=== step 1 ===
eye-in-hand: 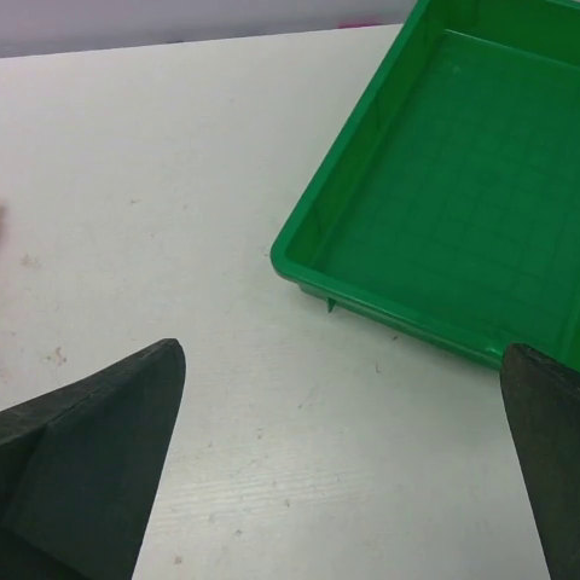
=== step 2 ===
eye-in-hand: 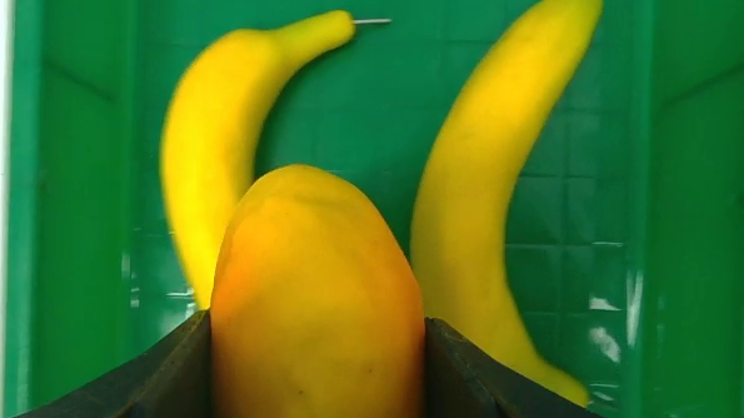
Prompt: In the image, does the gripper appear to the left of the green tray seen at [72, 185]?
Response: no

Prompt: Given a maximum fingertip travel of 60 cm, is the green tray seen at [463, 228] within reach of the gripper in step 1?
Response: yes

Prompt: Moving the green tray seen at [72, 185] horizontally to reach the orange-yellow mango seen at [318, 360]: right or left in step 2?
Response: right

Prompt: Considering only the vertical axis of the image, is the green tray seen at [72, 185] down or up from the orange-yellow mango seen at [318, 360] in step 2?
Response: up

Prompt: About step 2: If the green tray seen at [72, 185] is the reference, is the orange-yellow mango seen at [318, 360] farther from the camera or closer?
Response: closer

